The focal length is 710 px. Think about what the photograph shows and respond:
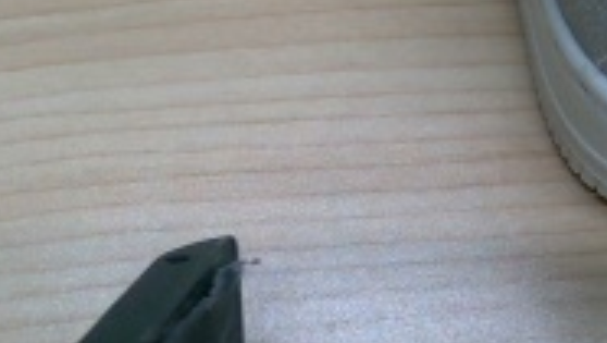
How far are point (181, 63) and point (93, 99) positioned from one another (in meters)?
0.018

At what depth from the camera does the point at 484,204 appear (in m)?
0.120

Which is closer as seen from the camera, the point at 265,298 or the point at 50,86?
the point at 265,298

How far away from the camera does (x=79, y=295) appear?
118 mm

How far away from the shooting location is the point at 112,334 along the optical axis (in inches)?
2.76

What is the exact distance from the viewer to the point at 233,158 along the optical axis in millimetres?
131

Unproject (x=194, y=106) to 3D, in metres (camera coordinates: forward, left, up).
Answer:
(0.140, 0.020, 0.012)

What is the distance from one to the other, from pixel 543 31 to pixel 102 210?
82mm

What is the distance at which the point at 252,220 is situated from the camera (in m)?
0.123

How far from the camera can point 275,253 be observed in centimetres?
11.9

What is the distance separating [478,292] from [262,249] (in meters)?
0.036

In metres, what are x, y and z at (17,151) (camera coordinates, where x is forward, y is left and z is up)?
(0.137, 0.051, 0.003)

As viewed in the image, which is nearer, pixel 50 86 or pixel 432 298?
pixel 432 298

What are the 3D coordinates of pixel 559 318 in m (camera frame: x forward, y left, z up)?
(0.106, -0.040, -0.023)

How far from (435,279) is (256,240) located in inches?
1.21

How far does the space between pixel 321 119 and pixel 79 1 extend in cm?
6.1

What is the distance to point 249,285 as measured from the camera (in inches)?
4.56

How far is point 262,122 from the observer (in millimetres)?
136

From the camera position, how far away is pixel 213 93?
0.463 ft

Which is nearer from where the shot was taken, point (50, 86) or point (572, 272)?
point (572, 272)
